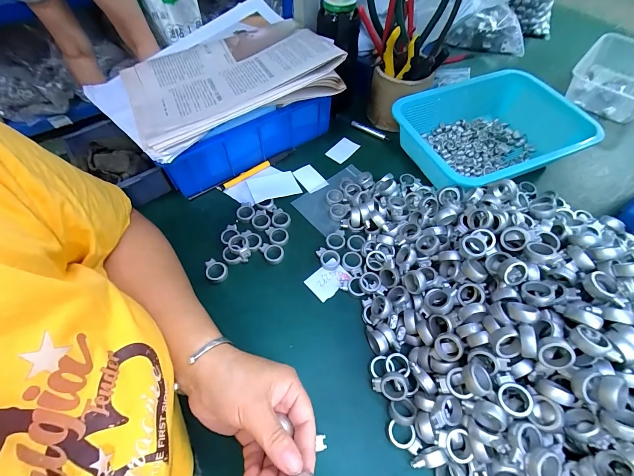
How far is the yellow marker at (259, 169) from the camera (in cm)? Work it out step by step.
Opposite edges: (218, 189), (294, 149)
True size parallel to the image plane ≈ 13.7 cm
Size in the image = √((294 - 218)² + (189 - 149)²) = 86 px
Focal length ≈ 300 px
Distance from the camera = focal length · true size / size in the image = 300 · 13.7 / 86 = 47.8 cm
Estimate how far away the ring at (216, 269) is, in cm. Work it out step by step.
Opposite edges: (214, 259), (214, 283)
True size parallel to the image plane ≈ 3.1 cm
Size in the image = 283 - 259 = 24 px
Distance from the camera = focal length · true size / size in the image = 300 · 3.1 / 24 = 38.8 cm
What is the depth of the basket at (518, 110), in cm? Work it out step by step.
Opposite edges: (404, 151), (575, 105)
True size parallel to the image plane ≈ 27.9 cm
Size in the image = √((575 - 404)² + (151 - 105)²) = 177 px
Distance from the camera = focal length · true size / size in the image = 300 · 27.9 / 177 = 47.3 cm
